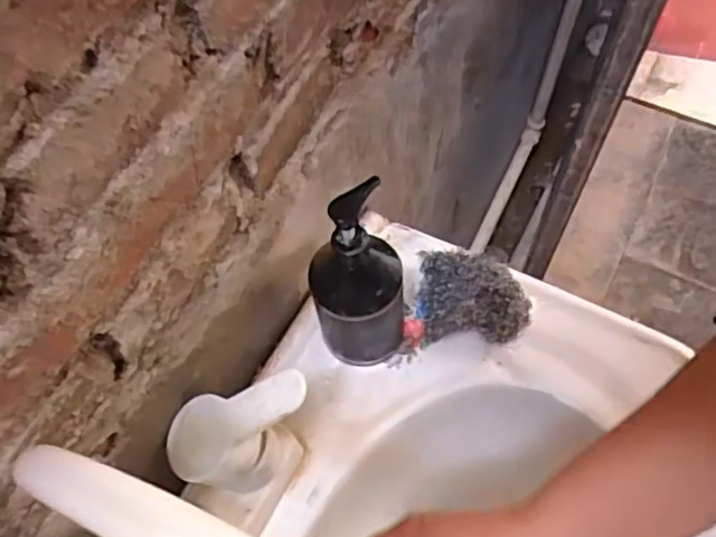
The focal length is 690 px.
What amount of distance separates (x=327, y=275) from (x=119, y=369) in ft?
0.56

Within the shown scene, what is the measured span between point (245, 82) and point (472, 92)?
57.6 cm

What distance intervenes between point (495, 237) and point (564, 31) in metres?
0.42

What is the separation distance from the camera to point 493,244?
1.44 meters

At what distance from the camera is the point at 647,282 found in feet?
4.71

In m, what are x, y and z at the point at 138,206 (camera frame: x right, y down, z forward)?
(-0.108, -0.030, 0.337)

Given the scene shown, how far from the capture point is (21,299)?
0.29m

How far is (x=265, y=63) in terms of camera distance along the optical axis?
39.9cm

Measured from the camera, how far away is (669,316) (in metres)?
1.40

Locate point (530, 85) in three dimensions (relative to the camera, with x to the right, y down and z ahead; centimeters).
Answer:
(32.5, -34.4, 129.3)

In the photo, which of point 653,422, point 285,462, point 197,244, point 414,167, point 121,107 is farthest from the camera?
point 414,167

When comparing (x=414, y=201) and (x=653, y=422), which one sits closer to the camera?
(x=653, y=422)

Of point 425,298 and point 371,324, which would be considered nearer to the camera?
point 371,324

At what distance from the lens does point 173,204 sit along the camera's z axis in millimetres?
372

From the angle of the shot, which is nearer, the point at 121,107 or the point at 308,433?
the point at 121,107

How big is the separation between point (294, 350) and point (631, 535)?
12.79 inches

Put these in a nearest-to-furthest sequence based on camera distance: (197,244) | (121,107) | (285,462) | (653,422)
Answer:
(121,107)
(653,422)
(197,244)
(285,462)

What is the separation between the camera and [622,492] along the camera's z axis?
13.02 inches

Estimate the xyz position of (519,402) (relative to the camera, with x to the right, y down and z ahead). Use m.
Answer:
(0.134, 0.111, 0.571)

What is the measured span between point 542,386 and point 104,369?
35.2 cm

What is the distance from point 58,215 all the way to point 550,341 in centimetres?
42.1

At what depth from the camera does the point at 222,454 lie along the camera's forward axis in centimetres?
44.9

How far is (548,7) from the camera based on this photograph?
1.13 metres
